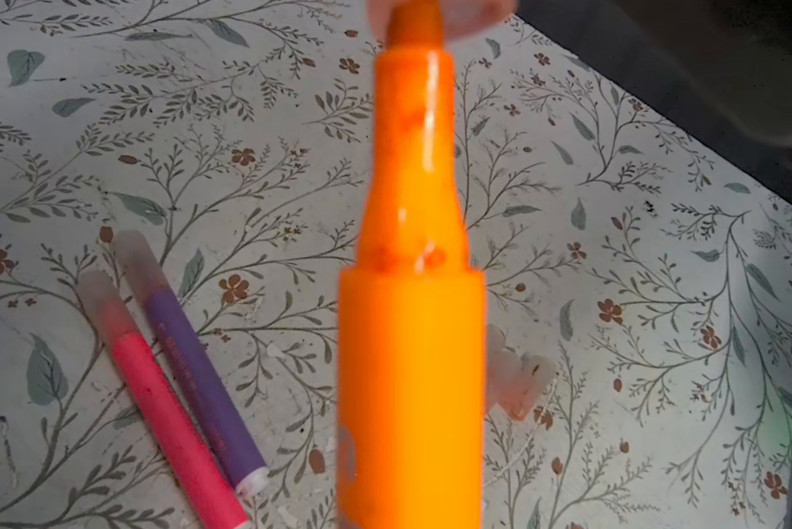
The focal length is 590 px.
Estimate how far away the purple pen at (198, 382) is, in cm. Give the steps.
Real span ≈ 13.7 cm
Opposite edges: (119, 232), (258, 493)
Apparent span = sqrt((258 - 119)^2 + (493 - 232)^2) = 296 px
Distance = focal length * real span / apparent span = 590 * 13.7 / 296 = 27.3 cm
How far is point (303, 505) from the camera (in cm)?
25.5
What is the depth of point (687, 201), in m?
0.479
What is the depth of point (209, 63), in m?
0.391
